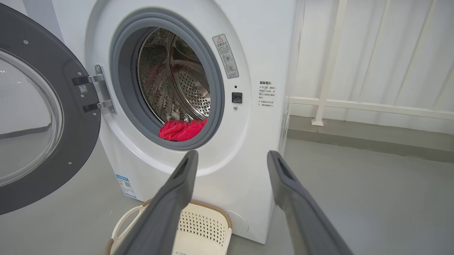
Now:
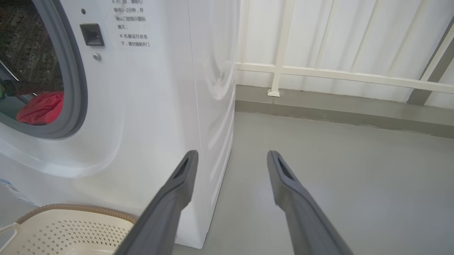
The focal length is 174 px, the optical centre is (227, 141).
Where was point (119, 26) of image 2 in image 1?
[259, 97]
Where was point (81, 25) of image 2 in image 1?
[232, 93]
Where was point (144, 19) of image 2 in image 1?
[274, 95]
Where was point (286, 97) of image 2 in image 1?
[329, 127]
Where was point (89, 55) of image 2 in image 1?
[231, 106]
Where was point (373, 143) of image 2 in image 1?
[420, 173]
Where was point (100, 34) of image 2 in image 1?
[241, 97]
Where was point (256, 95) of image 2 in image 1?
[301, 124]
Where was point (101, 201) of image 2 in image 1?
[200, 196]
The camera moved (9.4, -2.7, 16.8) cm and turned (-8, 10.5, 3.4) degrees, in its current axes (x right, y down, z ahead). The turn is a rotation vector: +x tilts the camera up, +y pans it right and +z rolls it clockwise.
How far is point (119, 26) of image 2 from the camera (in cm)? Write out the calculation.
Same point in image 1: (259, 97)
Lens distortion: small
Corrected for the turn = (259, 97) rotated by (8, -10.5, -3.4) degrees = (224, 70)
Disparity in x = 224 - 119 = 105 px
Pixels from centre = 224 - 227 = -3 px
Depth = (focal length × move right - pixels from centre × move ahead) / disparity = (174 × 9.4 - (-3) × 16.8) / 105 = (1635.6 - (-50.4)) / 105 = 1686 / 105 = 16.1 cm
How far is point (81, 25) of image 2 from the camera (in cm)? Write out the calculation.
Same point in image 1: (232, 93)
Lens distortion: too large to triangulate
Estimated depth ≈ 17.7 cm
